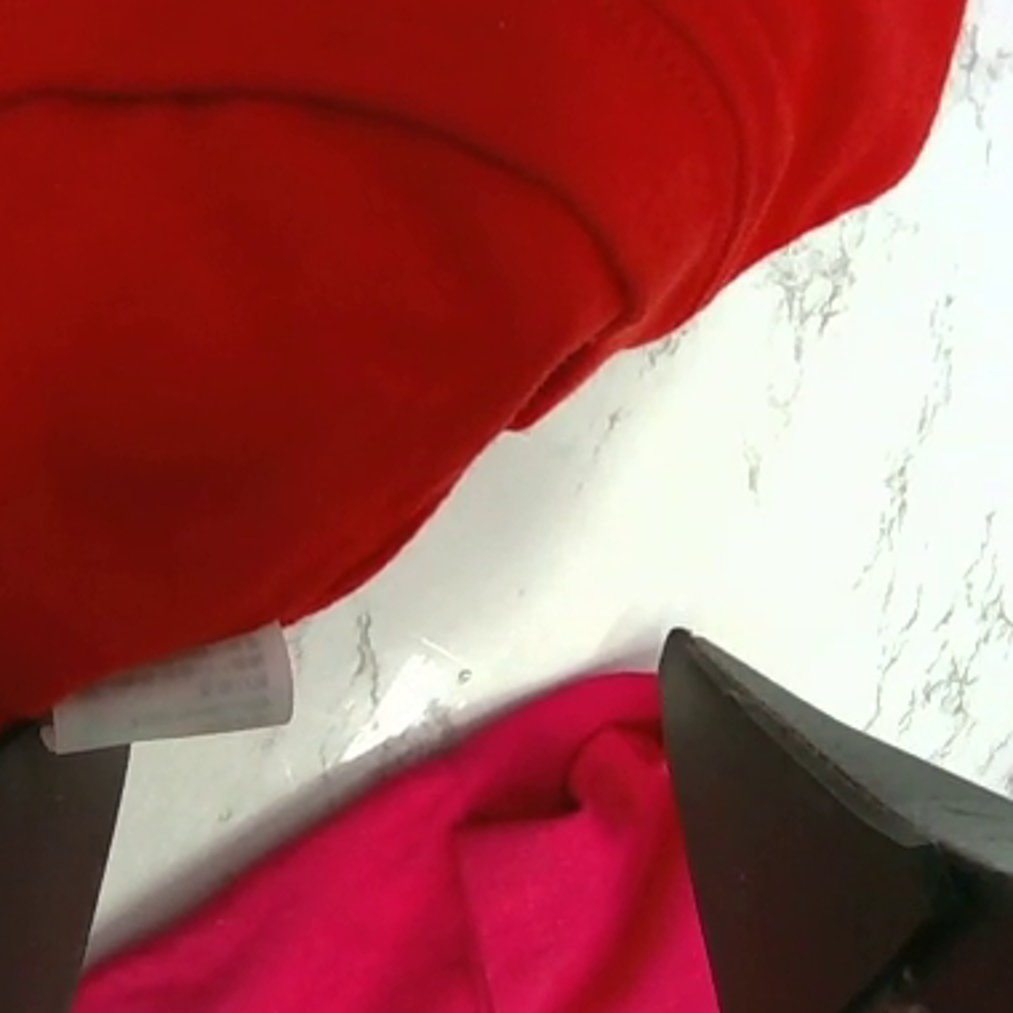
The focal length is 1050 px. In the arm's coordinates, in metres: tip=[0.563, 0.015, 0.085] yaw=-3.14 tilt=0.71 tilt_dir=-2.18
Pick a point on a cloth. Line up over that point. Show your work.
Cloth: pixel (459, 977)
Going straight down, the gripper lands at: (244, 536)
Gap right in the image ≈ 0.048 m
Gap up in the image ≈ -0.122 m
Image right, in the arm's axes = (cos(yaw), sin(yaw)) = (cos(-3.14), sin(-3.14)) = (-1.000, -0.002)
Image up, in the arm's axes = (-sin(yaw), cos(yaw)) = (0.002, -1.000)
Move = gap right · image right + gap up · image up = 0.048 · (-1.000, -0.002) + (-0.122) · (0.002, -1.000) = (-0.048, 0.122) m
Target = tip + move = (0.563, 0.015) + (-0.048, 0.122) = (0.515, 0.137) m
Length of the move = √((-0.048)² + 0.122²) = 0.131 m
Lined up to begin with (within 0.02 m)? 0.131 ≥ 0.02, so no
